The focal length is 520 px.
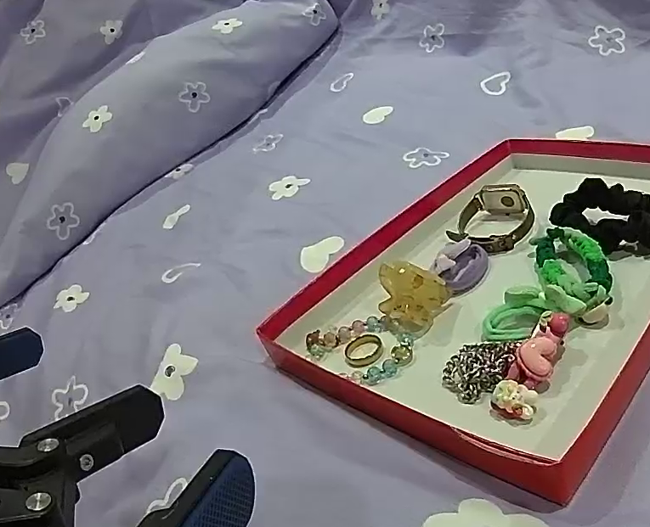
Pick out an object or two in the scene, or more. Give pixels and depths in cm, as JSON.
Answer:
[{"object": "shallow red tray", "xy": [613, 400], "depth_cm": 17.8}]

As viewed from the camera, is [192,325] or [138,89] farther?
[138,89]

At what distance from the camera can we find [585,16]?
0.496 meters

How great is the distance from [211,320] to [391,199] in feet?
0.596

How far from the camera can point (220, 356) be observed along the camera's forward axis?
0.337 m

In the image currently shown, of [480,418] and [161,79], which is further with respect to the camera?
[161,79]

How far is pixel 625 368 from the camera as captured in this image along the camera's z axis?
0.597 feet

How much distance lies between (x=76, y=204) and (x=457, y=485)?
595 mm

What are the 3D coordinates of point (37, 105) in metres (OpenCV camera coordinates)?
(-0.459, -0.242, 0.699)

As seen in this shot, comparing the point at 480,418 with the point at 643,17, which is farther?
the point at 643,17

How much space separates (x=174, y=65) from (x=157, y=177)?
0.535ft

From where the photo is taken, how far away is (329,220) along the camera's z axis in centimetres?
45.2

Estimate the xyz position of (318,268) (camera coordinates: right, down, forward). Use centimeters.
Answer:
(-0.5, 0.4, 39.6)

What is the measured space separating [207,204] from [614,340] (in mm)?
452

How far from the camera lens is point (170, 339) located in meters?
0.379

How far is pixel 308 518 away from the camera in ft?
0.636

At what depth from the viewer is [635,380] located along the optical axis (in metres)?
0.192

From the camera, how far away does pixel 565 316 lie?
0.230 metres
